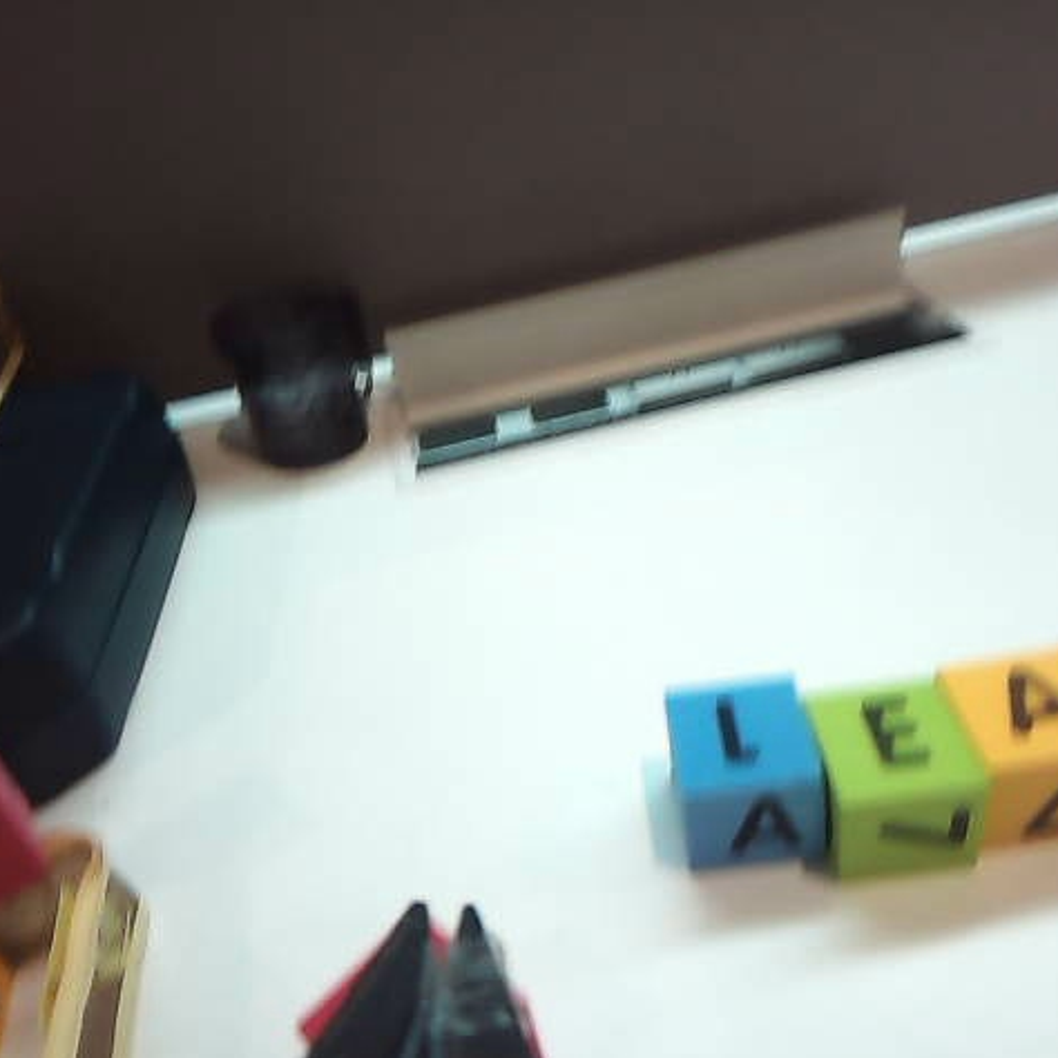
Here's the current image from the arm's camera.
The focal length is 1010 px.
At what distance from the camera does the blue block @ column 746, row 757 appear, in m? Around 0.357 m.
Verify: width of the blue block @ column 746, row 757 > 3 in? No.
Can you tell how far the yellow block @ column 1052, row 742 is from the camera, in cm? Around 34.4 cm.
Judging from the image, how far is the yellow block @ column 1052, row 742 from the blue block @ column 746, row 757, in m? Around 0.101 m.
